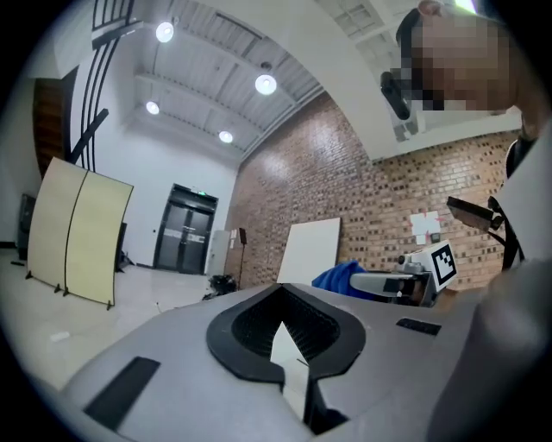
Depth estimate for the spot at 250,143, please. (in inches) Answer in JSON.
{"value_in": 221.9}
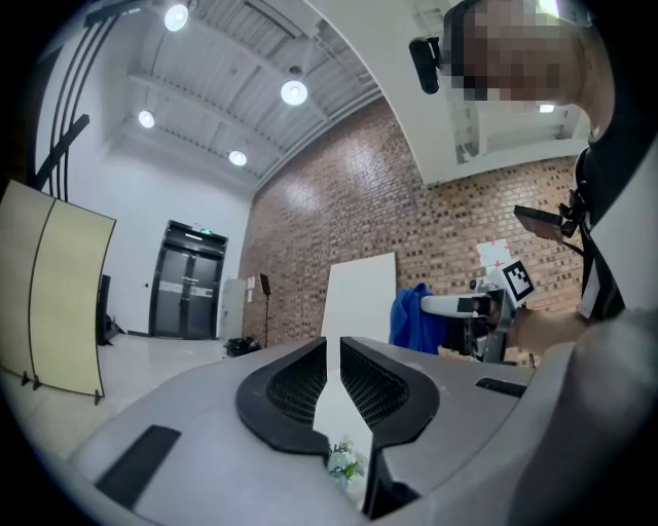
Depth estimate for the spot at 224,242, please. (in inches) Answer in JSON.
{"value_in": 175.9}
